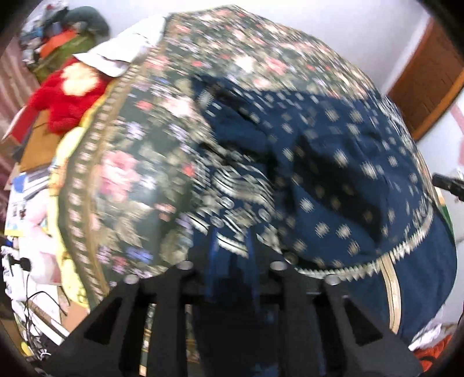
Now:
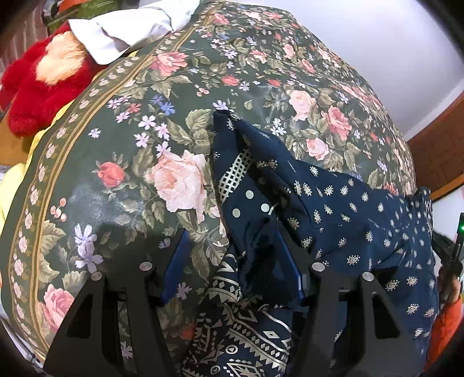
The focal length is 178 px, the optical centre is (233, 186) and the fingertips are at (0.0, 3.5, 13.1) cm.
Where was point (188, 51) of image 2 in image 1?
[167, 54]
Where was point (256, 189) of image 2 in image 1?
[219, 102]
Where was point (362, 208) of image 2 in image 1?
[298, 102]
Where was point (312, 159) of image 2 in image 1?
[257, 88]
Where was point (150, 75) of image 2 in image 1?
[150, 71]
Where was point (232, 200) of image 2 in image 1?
[206, 108]
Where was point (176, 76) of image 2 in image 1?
[165, 68]
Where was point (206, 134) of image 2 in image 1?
[189, 89]
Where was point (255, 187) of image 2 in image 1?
[218, 102]
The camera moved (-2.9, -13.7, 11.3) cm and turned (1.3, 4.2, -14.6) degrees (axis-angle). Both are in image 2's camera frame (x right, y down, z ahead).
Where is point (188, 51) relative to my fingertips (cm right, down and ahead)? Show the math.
Match in image 1: (167, 54)
Lens distortion: too large to triangulate
Depth by eye ≈ 19.0 cm
Right of the camera ≈ -6.3 cm
Down from the camera ≈ -18.8 cm
Offset = (right, down, depth) - fingertips = (-6.3, -18.8, 19.0) - (0.0, 3.5, 13.1) = (-6.3, -22.3, 5.9) cm
Would closing now pinch that exact spot? no
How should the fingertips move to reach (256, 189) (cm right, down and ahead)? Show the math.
Match in image 1: (219, 102)
Lens distortion: too large to triangulate
Depth by eye ≈ 15.6 cm
Right of the camera = (x - centre x) × depth / focal length = (256 - 233) × 15.6 / 178 = 2.0 cm
Down from the camera = (y - centre y) × depth / focal length = (189 - 186) × 15.6 / 178 = 0.3 cm
Offset = (right, down, depth) - fingertips = (2.0, 0.3, 15.6) - (0.0, 3.5, 13.1) = (2.0, -3.2, 2.5) cm
Would closing now pinch that exact spot? no
